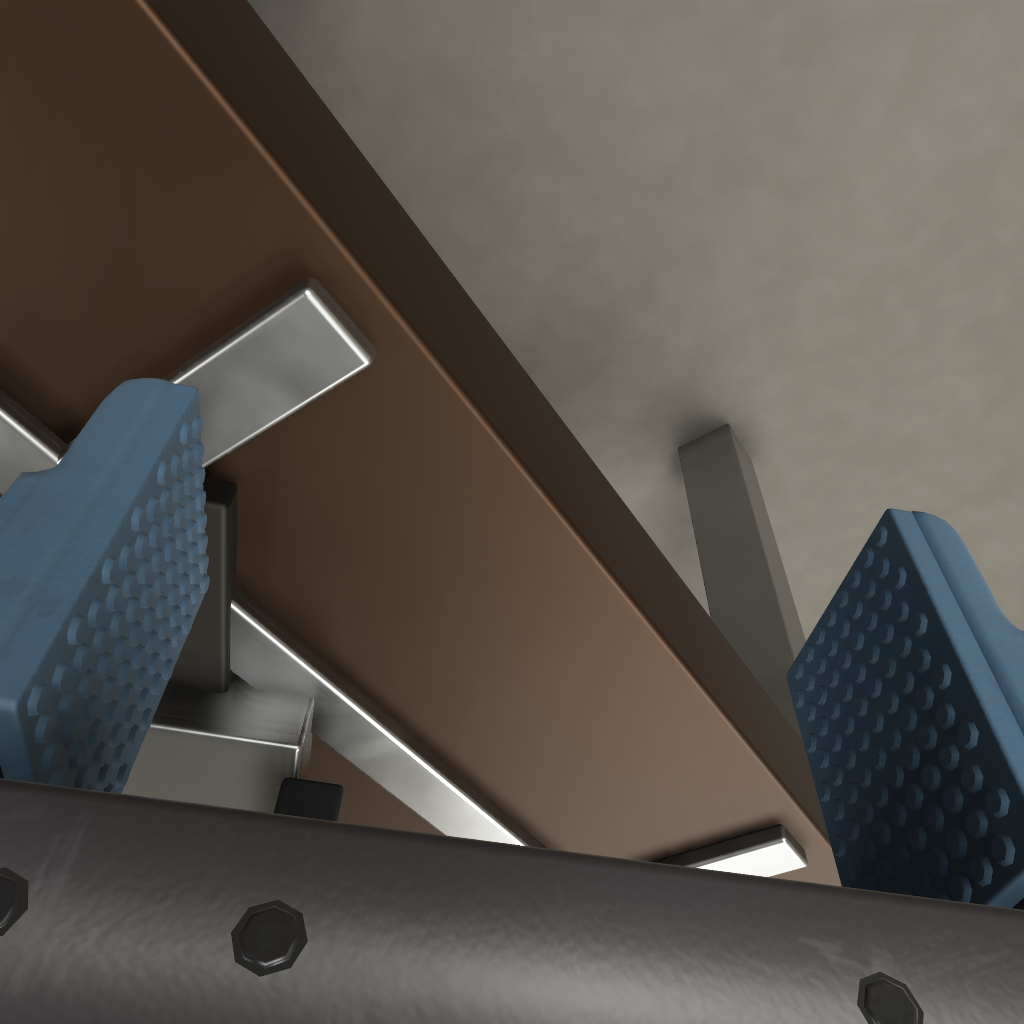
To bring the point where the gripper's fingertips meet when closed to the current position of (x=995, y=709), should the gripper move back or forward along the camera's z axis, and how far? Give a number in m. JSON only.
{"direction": "back", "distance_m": 0.034}

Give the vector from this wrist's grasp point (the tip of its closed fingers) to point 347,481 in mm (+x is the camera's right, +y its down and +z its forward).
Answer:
(-48, -14, 110)

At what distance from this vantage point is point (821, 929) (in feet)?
0.214

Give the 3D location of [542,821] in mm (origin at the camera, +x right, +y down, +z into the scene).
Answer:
(12, 122, 348)

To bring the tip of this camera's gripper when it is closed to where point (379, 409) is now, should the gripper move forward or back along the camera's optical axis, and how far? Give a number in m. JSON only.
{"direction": "forward", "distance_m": 0.095}

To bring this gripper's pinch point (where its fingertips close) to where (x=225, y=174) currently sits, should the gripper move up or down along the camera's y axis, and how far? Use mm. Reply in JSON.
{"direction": "up", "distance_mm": 78}

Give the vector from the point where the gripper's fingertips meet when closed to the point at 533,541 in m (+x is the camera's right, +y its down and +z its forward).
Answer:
(0.004, 0.003, 0.122)

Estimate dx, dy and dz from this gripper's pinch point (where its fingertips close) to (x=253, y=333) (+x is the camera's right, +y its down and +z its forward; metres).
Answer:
(-0.063, -0.047, 0.073)

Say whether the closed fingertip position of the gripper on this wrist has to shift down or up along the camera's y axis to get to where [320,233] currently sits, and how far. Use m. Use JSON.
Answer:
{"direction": "up", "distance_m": 0.068}

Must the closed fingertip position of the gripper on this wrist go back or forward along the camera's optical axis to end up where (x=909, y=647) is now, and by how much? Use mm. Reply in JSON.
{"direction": "back", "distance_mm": 19}

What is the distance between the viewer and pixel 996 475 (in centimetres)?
127.9

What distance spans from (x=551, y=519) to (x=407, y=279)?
7.6 centimetres

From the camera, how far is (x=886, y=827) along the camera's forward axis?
0.363 feet

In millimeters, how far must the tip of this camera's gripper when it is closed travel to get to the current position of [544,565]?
129

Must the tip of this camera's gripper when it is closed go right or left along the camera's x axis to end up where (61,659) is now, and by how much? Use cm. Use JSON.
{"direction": "left", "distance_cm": 4.5}

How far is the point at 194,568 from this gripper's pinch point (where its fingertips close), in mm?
48

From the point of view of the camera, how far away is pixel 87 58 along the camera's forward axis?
0.175m

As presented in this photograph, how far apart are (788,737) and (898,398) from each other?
0.964m

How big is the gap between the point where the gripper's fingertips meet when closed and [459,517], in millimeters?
119

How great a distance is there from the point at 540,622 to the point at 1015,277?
42.00 inches
